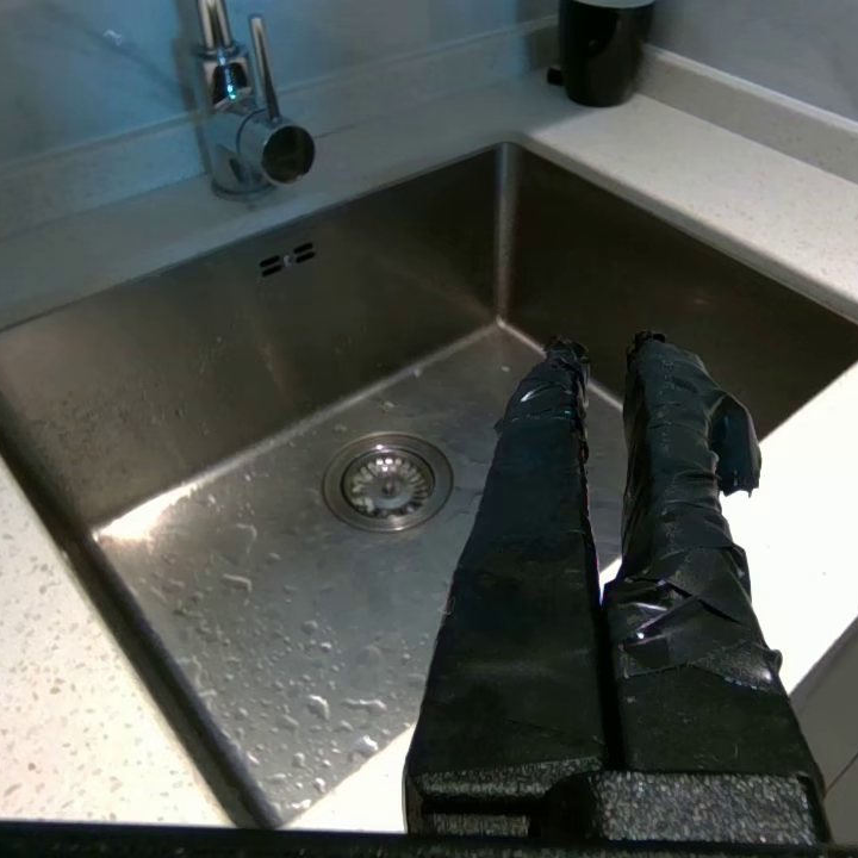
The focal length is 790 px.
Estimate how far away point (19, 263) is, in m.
0.54
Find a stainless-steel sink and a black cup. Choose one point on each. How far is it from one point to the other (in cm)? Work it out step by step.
Stainless-steel sink: at (134, 395), depth ≈ 58.9 cm
Black cup: at (602, 47), depth ≈ 71.8 cm
Gap across the image ≈ 49.3 cm
Depth gap = 71.8 − 58.9 = 12.9 cm
Distance = √(gap across the image² + depth gap²) = √(49.3² + 12.9²) = 51.0 cm
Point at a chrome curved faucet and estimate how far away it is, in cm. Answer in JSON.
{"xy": [246, 118], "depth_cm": 54.7}
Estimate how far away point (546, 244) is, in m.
0.76
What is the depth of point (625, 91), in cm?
75.9
